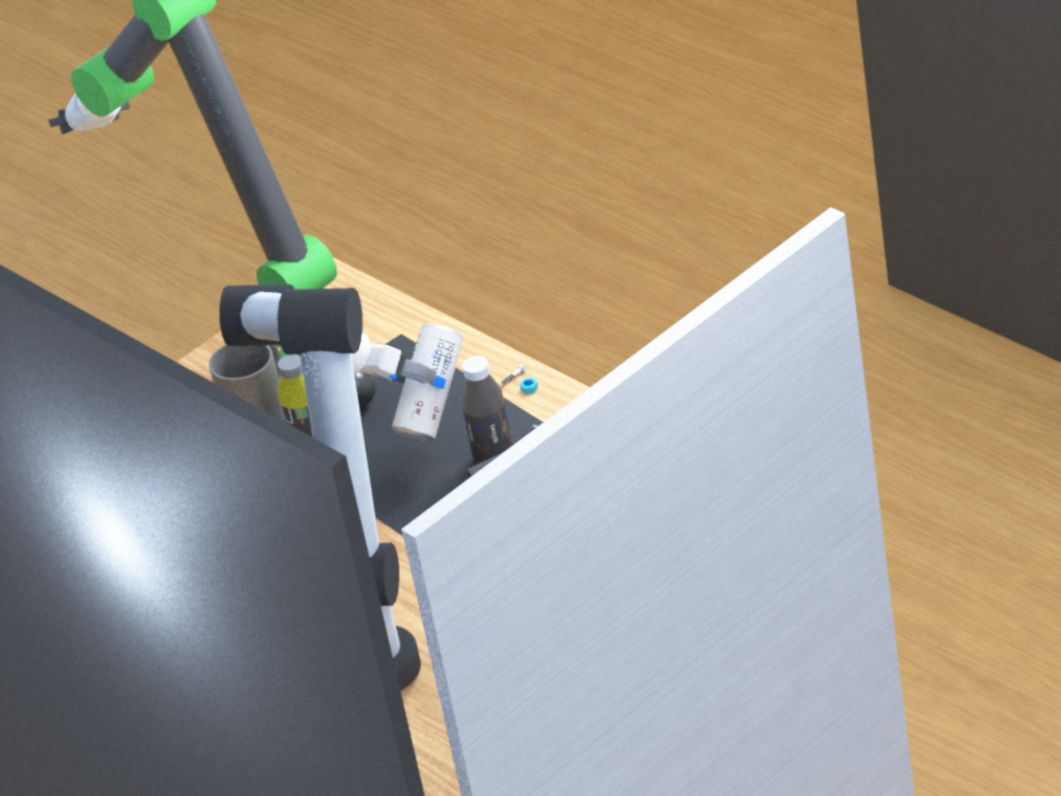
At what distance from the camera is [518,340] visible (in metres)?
6.166

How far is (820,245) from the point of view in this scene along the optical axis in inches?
160.74

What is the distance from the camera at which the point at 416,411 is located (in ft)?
14.802

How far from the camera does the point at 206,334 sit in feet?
20.689

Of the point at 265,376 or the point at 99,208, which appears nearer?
the point at 265,376

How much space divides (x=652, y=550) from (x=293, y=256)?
781 mm

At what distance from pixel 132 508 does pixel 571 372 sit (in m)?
2.103

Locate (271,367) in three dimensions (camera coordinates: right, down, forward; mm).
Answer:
(-313, -37, 4604)

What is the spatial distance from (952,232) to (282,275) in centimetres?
162.4

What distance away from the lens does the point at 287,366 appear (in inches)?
179.42

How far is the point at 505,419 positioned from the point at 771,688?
470 mm

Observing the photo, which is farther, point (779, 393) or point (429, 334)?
point (429, 334)

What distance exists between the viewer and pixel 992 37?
18.395 feet

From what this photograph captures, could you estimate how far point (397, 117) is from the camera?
672.6cm

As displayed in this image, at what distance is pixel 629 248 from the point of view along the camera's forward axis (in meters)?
6.317

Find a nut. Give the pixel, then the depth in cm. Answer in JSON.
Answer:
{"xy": [529, 386], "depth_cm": 465.4}

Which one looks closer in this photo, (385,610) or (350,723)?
(350,723)

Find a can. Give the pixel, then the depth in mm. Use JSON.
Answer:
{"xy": [426, 397], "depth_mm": 4515}

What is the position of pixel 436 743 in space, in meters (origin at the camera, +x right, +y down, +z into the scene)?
(-0.104, 0.381, 4.198)
